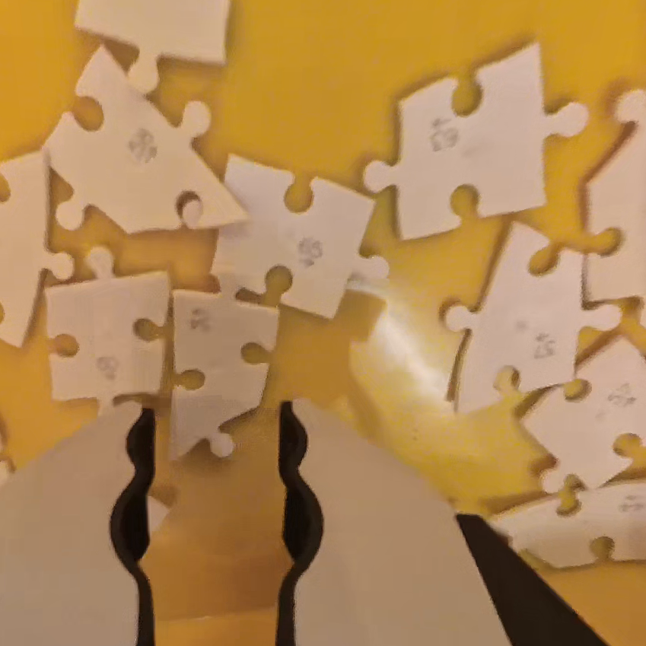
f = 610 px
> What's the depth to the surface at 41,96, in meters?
Around 0.123 meters.
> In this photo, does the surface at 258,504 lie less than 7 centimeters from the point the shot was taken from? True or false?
false
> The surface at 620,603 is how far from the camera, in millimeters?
About 148 millimeters from the camera.
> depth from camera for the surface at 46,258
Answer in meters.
The surface at 46,258 sits about 0.128 meters away.
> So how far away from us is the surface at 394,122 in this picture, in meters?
About 0.131 meters.
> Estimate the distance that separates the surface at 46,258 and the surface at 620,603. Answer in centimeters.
Somewhere around 15.4 centimeters.
